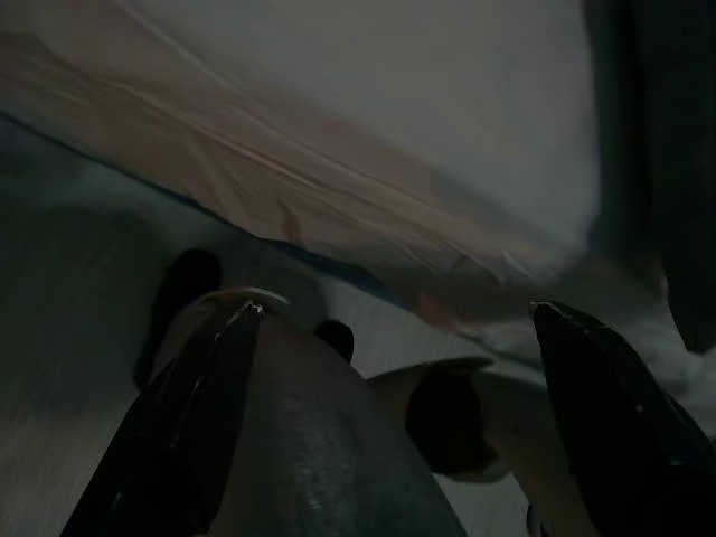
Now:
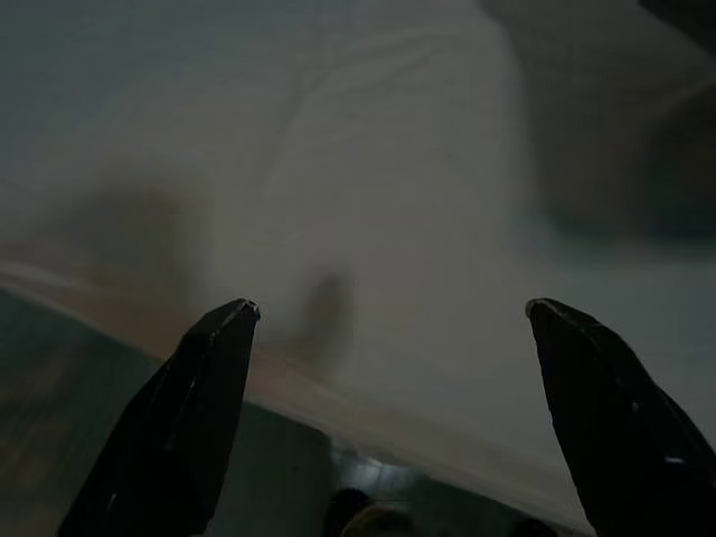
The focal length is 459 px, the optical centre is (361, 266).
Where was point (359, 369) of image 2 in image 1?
[208, 24]
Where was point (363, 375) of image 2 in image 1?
[212, 33]
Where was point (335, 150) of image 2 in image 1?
out of view
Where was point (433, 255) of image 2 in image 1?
out of view
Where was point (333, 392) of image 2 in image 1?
[175, 48]
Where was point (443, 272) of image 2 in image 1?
out of view
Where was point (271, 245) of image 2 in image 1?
out of view
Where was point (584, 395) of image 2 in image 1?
on the gripper
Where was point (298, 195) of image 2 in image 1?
out of view
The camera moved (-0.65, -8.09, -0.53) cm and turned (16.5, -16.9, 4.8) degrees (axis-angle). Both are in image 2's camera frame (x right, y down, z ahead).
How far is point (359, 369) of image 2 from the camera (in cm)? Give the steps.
Same point in image 1: (208, 24)
Lens distortion: small
With the camera's turn undone = (208, 24) rotated by (-16.5, 16.9, -4.8) degrees = (345, 189)
Parallax in y = 189 − 369 = -180 px
Pixels from centre = 189 − 266 = -77 px
Depth = (focal length × move down − pixels from centre × move ahead) ÷ parallax = (459 × (-8.09) − (-77) × (-0.53)) ÷ (-180) = (-3713.31 − 40.81) ÷ (-180) = -3754.12 ÷ (-180) = 20.9 cm
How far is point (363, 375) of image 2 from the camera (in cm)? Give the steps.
Same point in image 1: (212, 33)
Lens distortion: small
With the camera's turn undone = (212, 33) rotated by (-16.5, 16.9, -4.8) degrees = (349, 195)
Parallax in y = 195 − 375 = -180 px
Pixels from centre = 195 − 266 = -71 px
Depth = (focal length × move down − pixels from centre × move ahead) ÷ parallax = (459 × (-8.09) − (-71) × (-0.53)) ÷ (-180) = (-3713.31 − 37.63) ÷ (-180) = -3750.94 ÷ (-180) = 20.8 cm
